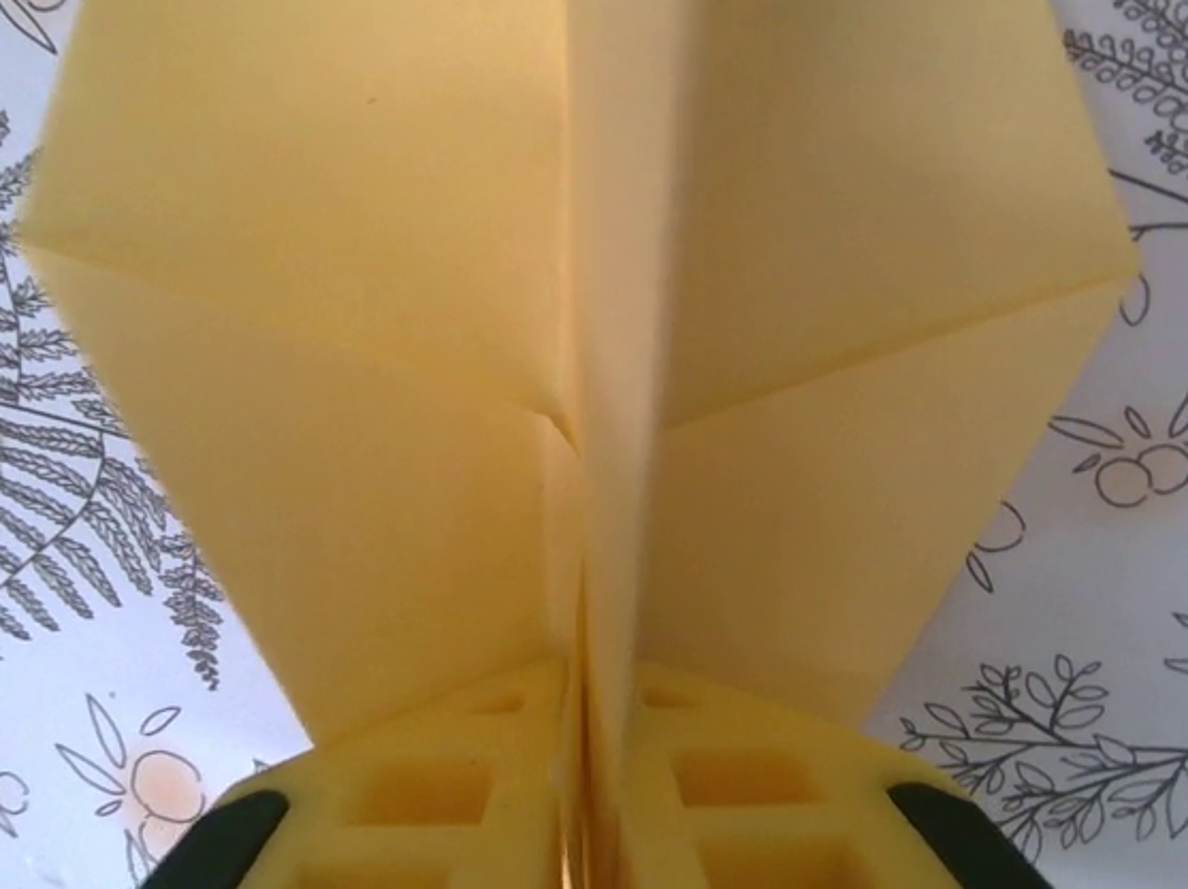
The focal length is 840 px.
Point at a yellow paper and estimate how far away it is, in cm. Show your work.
Position in the image: (532, 239)
Endpoints: (79, 341), (1093, 341)
Size in pixels = 1093 - 79 = 1014 px
Physical size ≈ 10.9 cm
Depth = focal length × physical size / size in pixels = 840 × 10.9 / 1014 = 9.0 cm
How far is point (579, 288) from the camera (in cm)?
8.7
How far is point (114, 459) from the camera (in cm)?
10.1
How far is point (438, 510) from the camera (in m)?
0.091
